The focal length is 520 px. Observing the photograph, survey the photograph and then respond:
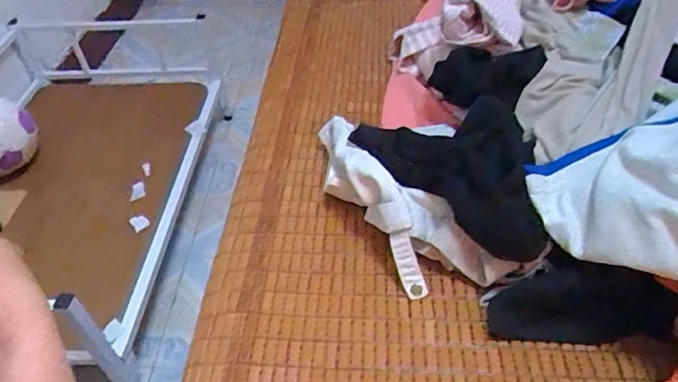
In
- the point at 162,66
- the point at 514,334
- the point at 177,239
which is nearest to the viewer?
the point at 514,334

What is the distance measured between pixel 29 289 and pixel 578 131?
2.039ft

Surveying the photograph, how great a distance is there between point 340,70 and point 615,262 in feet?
2.22

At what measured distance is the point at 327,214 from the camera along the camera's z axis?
0.75m

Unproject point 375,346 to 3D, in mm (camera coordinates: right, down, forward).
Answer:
(42, 179, 595)

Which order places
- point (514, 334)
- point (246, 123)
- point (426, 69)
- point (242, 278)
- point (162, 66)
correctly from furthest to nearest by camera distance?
point (246, 123) → point (162, 66) → point (426, 69) → point (242, 278) → point (514, 334)

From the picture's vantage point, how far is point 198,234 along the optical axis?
144.7 cm

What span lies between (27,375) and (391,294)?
407mm

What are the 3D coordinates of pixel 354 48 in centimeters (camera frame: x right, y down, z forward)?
(3.4, -31.4, 113.3)

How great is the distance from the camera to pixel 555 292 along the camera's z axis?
0.59 m

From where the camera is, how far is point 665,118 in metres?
0.64

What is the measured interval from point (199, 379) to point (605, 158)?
1.722ft

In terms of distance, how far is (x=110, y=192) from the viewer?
157.7 cm

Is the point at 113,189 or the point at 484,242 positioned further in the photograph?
the point at 113,189

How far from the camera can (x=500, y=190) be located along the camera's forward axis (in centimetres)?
60.7

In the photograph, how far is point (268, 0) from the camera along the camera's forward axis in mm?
2434

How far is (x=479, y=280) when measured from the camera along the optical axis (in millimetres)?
632

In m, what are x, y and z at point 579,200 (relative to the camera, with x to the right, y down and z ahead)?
(0.266, 0.010, 0.569)

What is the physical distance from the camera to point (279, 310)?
62.8 cm

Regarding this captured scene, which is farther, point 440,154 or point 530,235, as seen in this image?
point 440,154

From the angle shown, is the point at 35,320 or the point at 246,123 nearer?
the point at 35,320

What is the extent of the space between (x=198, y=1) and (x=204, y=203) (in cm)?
146.1

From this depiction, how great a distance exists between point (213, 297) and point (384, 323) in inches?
8.48
